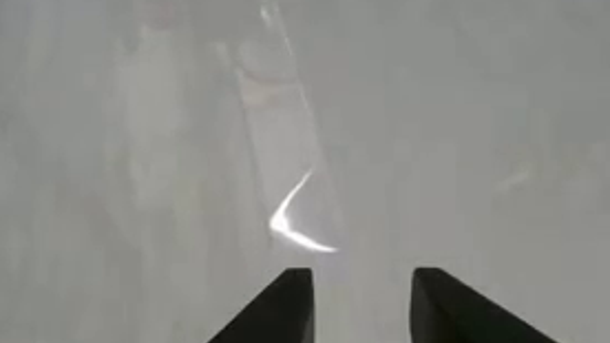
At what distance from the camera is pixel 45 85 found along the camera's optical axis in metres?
0.287

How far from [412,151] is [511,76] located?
0.127 feet

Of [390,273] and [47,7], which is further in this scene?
[47,7]

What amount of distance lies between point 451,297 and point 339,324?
84 mm

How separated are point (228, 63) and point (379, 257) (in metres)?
0.107

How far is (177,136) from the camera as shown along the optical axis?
0.786ft

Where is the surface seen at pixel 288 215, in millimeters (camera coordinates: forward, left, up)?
(202, 5, -12)

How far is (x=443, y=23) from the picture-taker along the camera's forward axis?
0.237 meters

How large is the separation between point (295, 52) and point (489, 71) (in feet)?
0.228

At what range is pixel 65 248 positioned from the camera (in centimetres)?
22.0

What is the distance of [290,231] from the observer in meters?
0.198

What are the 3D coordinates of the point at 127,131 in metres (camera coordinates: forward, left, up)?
(0.250, 0.061, 0.014)

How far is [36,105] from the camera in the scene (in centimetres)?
27.9

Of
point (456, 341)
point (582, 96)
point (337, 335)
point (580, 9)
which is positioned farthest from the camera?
point (580, 9)

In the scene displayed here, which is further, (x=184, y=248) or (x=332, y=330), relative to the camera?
(x=184, y=248)

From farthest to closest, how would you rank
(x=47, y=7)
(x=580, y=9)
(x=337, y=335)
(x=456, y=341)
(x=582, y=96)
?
(x=47, y=7) → (x=580, y=9) → (x=582, y=96) → (x=337, y=335) → (x=456, y=341)

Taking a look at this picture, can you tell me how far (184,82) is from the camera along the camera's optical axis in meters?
0.259

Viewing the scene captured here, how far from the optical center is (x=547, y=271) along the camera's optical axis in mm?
166

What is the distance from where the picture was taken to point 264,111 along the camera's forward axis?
235mm

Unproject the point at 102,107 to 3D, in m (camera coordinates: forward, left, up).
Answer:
(0.264, 0.074, 0.023)

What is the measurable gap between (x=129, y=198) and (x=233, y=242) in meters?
0.045

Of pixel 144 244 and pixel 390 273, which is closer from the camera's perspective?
pixel 390 273

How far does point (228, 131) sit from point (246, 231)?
0.142 ft
